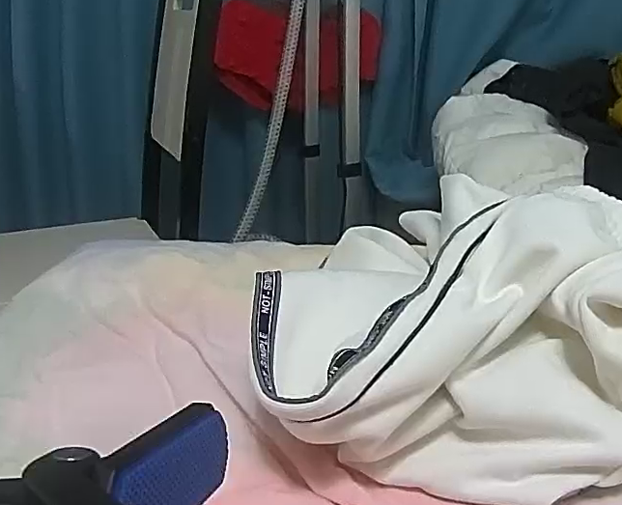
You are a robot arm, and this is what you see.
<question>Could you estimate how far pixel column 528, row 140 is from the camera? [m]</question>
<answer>Close to 1.329 meters.</answer>
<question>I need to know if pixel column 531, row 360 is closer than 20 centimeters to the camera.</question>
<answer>no</answer>
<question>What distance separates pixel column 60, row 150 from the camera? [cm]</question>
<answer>Looks like 186.8 centimeters.</answer>
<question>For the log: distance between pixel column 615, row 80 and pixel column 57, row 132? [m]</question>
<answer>Close to 1.405 meters.</answer>
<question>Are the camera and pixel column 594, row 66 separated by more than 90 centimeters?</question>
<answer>yes</answer>
